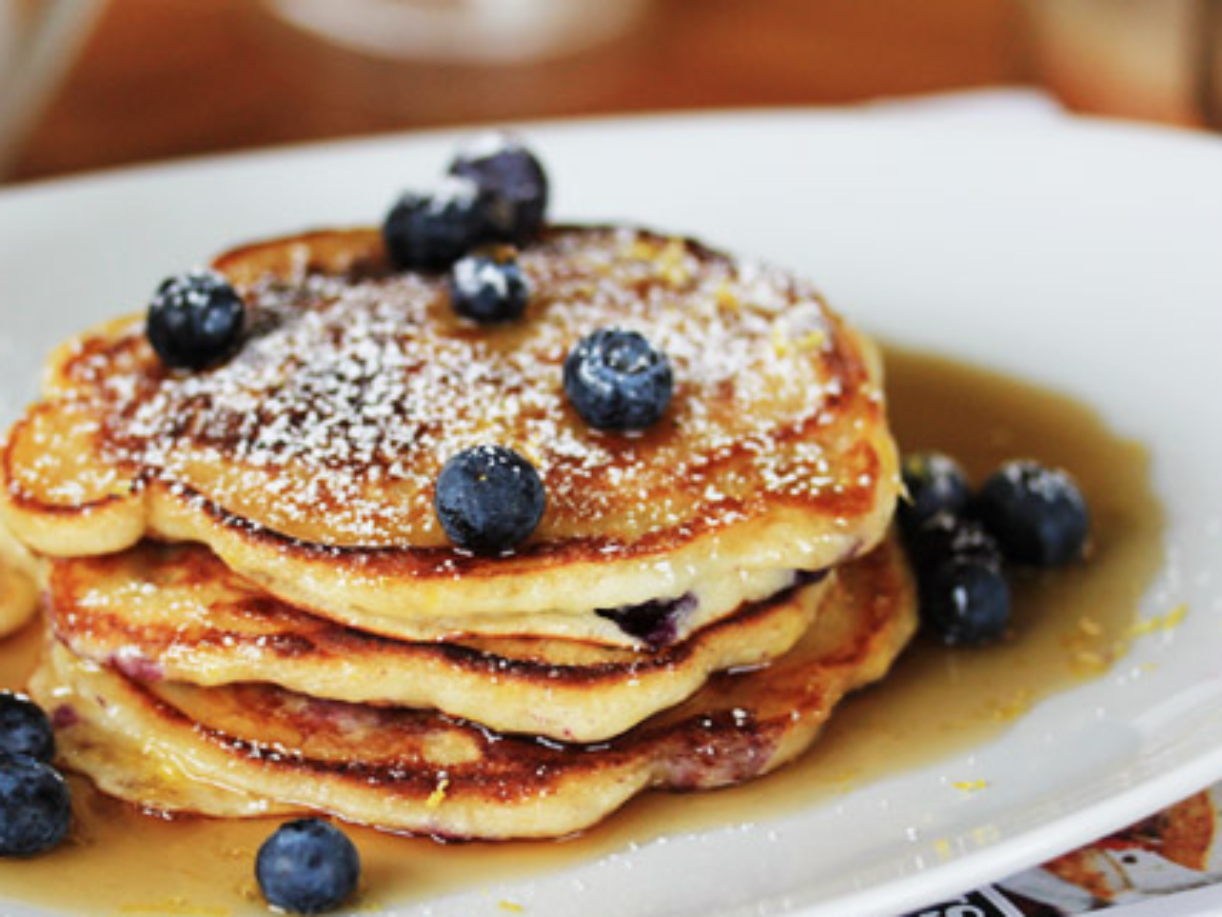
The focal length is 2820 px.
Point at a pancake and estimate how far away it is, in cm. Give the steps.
Location: (458, 384)
Endpoints: (4, 444), (886, 444)
Size in pixels = 886 - 4 = 882 px
True size ~ 10.5 cm
Depth = focal length * true size / size in pixels = 2820 * 10.5 / 882 = 33.6 cm
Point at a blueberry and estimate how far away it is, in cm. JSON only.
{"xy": [9, 804], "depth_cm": 31.0}
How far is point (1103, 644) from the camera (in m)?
0.345
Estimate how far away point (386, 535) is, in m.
0.320
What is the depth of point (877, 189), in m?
0.434
